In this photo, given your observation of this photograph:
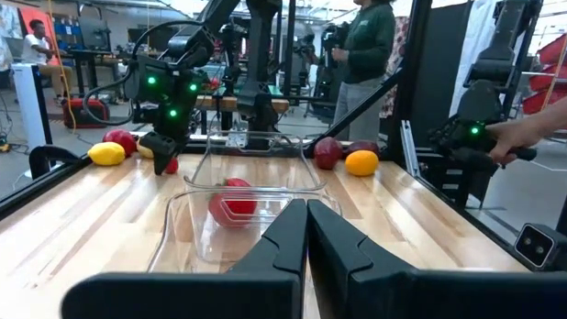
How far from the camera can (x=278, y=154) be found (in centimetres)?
77.1

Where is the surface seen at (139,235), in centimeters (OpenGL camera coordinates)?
(-20.0, -10.6, -41.0)

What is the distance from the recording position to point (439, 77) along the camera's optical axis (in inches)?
125.55

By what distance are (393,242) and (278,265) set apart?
416 millimetres

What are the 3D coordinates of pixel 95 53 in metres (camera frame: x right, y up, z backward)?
(-2.445, 1.380, -3.842)

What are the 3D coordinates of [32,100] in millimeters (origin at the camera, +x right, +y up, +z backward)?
(-1939, 457, -2267)

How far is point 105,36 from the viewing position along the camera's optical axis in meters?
3.893

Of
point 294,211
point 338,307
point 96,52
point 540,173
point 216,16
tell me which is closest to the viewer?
point 338,307

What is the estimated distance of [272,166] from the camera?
70.2cm

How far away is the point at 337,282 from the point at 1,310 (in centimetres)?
37.3

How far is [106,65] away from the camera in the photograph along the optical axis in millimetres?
4011

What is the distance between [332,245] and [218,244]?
1.177 feet

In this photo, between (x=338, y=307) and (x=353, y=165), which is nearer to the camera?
(x=338, y=307)

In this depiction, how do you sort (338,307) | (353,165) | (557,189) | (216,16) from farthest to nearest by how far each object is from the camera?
(557,189), (353,165), (216,16), (338,307)

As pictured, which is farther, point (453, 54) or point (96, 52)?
point (96, 52)

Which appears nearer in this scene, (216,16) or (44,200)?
(44,200)

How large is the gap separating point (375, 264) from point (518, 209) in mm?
3173

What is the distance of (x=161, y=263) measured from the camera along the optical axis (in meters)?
0.358

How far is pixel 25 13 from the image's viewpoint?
3127 mm

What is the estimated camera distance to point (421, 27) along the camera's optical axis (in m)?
0.697

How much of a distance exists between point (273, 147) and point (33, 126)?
8.208 ft

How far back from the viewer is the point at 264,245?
2.75 inches

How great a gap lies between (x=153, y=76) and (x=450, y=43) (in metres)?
3.407
